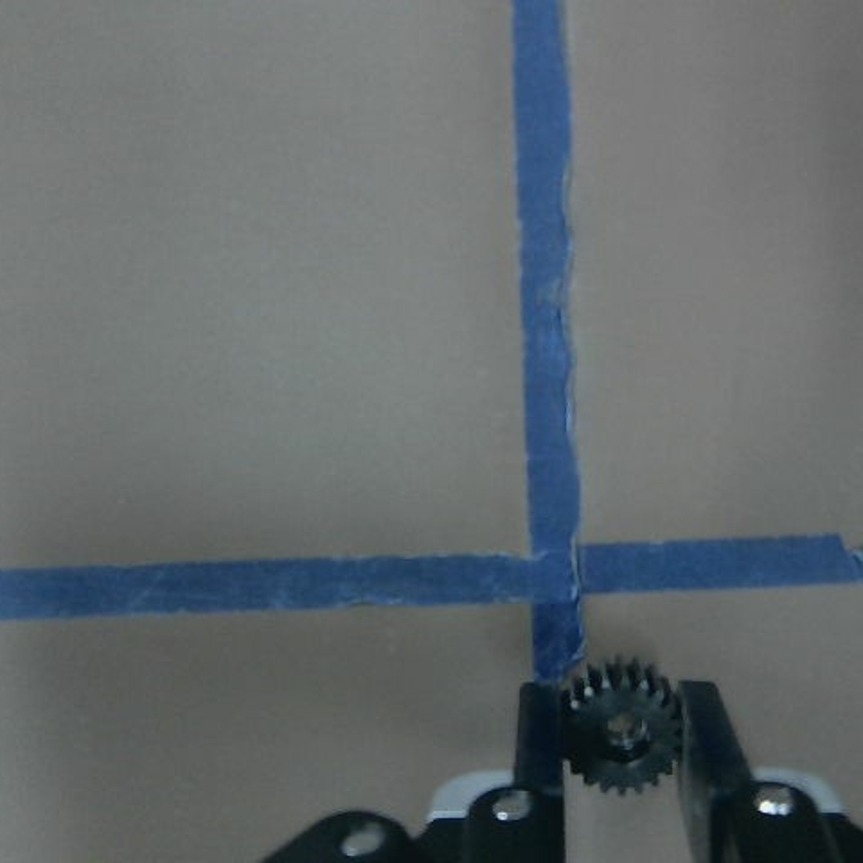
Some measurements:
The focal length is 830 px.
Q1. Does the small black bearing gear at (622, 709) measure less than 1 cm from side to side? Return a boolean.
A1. False

